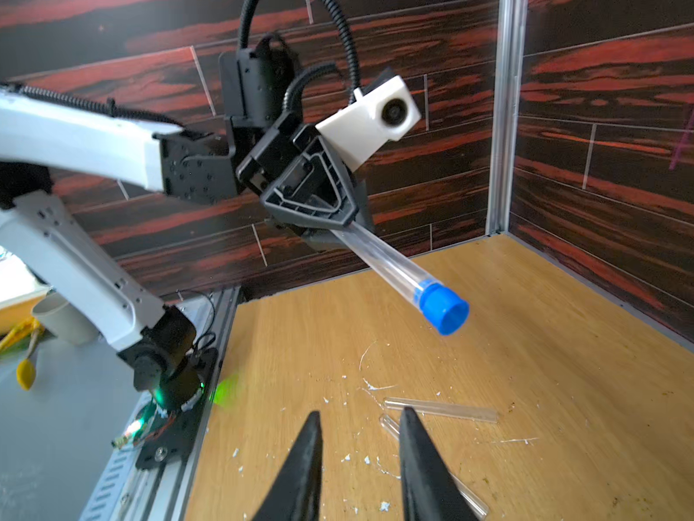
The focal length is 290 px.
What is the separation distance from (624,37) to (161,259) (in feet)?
3.215

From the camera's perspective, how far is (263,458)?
0.395m

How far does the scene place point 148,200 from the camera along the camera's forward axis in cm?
67.5

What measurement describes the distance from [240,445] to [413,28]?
774 millimetres

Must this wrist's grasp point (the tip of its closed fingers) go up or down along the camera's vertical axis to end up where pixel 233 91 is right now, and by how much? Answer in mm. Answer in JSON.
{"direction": "up", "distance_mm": 192}

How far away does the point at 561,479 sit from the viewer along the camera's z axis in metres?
0.308

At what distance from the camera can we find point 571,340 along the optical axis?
0.450 m

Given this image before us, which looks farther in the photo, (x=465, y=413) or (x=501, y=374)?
(x=501, y=374)

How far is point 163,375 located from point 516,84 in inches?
33.39

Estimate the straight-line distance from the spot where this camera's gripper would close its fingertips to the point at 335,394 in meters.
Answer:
0.387

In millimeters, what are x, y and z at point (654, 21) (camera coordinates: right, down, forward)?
(413, -300, 376)

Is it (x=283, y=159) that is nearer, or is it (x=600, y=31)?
(x=283, y=159)

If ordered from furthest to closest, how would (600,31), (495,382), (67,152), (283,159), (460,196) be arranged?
(460,196) → (600,31) → (495,382) → (67,152) → (283,159)

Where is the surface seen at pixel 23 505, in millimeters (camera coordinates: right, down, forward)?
(-437, 309, 410)

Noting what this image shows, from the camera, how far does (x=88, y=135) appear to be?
283mm

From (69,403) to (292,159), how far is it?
0.653m

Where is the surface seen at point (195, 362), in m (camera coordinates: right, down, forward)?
(-0.283, 0.178, 0.555)

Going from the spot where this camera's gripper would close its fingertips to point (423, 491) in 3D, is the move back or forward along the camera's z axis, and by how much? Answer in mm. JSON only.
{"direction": "back", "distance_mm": 31}

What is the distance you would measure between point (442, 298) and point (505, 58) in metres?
0.735

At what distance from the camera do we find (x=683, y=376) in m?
0.369

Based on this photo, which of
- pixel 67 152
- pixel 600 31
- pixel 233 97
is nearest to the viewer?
pixel 233 97

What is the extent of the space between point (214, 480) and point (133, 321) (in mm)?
220

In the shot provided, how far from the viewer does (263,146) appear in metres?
0.220

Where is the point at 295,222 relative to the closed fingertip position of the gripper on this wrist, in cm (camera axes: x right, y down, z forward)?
(-3.9, -7.6, 11.3)

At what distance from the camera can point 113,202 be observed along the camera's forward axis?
0.665m

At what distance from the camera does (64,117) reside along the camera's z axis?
10.95 inches
